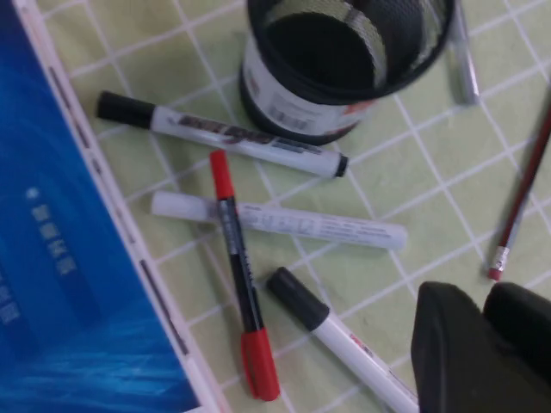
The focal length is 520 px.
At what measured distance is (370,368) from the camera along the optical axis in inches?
11.21

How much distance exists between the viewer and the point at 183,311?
11.36 inches

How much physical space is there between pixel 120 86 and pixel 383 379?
221 millimetres

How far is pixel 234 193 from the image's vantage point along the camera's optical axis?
298mm

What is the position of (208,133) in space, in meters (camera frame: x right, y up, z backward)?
(-0.034, 0.044, -0.287)

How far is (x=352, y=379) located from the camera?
295mm

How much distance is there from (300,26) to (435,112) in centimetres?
10.0

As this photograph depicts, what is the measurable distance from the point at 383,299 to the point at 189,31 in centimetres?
19.3

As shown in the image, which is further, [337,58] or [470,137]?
[470,137]

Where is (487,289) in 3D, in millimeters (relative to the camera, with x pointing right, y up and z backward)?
(126, -45, -306)

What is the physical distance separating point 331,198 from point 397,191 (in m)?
0.040

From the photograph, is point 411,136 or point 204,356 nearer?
point 204,356

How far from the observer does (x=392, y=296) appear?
301 mm

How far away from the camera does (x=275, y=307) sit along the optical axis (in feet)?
0.968

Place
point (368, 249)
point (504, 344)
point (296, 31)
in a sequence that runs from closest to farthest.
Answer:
point (504, 344)
point (296, 31)
point (368, 249)

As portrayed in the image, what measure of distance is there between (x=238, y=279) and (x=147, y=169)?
82 mm

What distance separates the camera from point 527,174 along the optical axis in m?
0.316

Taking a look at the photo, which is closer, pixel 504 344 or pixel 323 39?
pixel 504 344

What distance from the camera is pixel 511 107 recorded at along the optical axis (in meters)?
0.321

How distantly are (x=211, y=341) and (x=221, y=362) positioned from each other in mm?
13

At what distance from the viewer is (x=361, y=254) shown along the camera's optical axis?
30.1 centimetres

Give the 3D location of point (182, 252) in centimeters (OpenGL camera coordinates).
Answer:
(-4.9, -2.2, -29.2)

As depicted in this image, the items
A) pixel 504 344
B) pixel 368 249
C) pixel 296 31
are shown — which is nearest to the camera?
pixel 504 344
